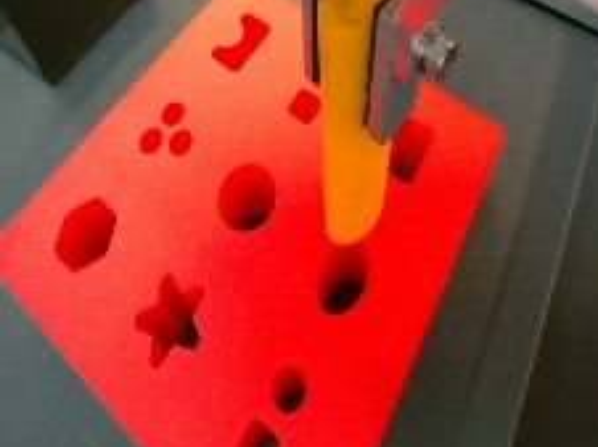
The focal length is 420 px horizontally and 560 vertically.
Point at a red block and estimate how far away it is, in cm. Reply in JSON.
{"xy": [287, 376], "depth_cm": 21.5}
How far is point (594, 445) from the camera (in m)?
0.186
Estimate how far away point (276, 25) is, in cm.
31.0
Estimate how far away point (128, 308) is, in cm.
22.1
